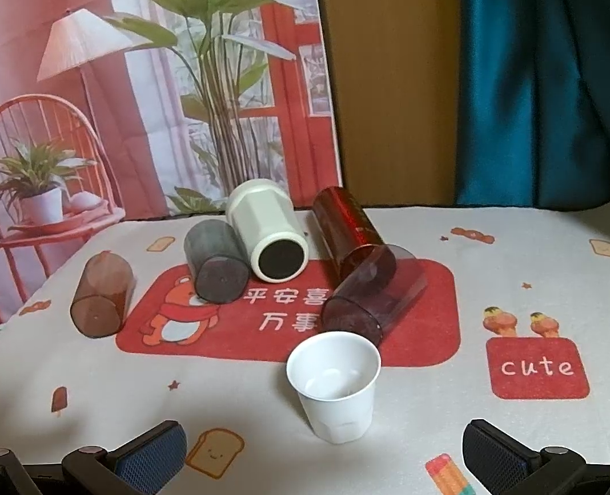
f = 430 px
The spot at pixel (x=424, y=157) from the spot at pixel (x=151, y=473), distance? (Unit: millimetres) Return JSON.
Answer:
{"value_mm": 654}
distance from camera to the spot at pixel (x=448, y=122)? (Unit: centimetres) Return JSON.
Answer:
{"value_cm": 60.2}
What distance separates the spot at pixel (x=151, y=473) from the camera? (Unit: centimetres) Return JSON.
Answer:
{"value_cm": 9.8}
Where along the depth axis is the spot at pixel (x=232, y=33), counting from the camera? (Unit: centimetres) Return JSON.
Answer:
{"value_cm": 72.2}
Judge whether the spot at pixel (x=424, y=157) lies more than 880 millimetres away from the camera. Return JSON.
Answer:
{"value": false}
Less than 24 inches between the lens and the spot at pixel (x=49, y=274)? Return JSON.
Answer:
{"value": false}
